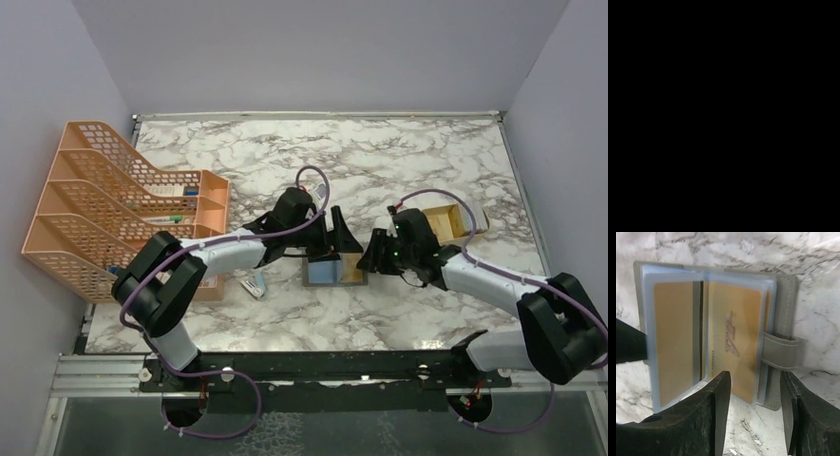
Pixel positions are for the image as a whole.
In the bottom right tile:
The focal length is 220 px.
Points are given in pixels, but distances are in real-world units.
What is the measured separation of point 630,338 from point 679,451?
106 millimetres

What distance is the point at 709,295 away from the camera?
0.176 metres

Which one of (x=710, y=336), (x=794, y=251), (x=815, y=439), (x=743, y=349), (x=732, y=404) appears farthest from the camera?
(x=732, y=404)

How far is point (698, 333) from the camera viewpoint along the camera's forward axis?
0.185 metres

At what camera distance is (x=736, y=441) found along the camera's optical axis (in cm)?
21.9

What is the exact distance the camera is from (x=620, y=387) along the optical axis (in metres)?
0.337

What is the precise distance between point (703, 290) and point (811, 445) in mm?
141

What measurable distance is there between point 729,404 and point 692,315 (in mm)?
91

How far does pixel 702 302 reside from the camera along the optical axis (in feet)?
0.588

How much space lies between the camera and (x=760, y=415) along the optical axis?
19.2 cm

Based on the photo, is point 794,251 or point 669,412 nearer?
point 669,412

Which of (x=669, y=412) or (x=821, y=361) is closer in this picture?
(x=669, y=412)

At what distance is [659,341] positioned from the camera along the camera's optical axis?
151 mm

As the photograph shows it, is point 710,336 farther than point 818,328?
Yes

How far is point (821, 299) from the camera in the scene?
13.6 cm

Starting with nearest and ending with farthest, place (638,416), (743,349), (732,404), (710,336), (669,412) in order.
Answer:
(669,412)
(743,349)
(710,336)
(732,404)
(638,416)

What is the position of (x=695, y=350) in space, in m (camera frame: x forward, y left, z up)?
(0.185, 0.025, -0.005)

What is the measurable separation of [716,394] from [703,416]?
19 millimetres

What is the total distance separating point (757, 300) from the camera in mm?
150

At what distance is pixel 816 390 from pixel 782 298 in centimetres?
7.0

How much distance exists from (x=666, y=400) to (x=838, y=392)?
0.395ft

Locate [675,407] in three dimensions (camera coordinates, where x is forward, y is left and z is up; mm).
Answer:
(93, 20, -25)

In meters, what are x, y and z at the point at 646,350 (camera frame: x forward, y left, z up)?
(0.156, 0.052, -0.005)
